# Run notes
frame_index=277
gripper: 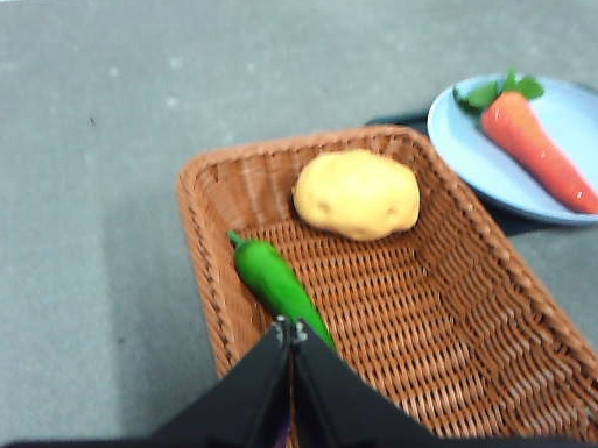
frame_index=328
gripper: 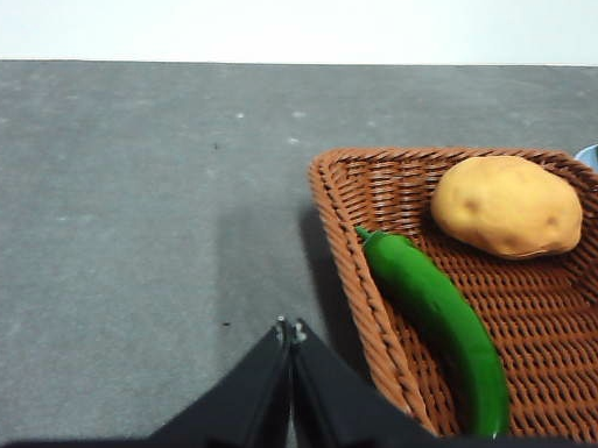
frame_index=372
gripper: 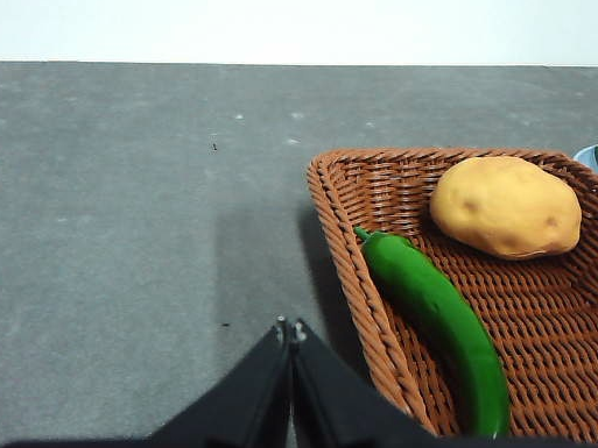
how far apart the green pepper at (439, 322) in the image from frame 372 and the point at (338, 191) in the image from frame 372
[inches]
My estimate is 4.8 inches.
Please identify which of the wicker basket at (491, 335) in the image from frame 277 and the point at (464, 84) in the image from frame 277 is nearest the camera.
The closer one is the wicker basket at (491, 335) in the image from frame 277.
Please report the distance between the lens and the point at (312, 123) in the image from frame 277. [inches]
Maybe 20.4 inches.
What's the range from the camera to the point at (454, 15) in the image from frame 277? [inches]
It's 26.8 inches away.
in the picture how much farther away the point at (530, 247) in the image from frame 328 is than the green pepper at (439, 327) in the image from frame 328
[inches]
It's 2.4 inches deeper.
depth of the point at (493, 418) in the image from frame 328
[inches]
About 9.0 inches.
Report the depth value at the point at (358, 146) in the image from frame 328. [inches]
I'd estimate 20.8 inches.
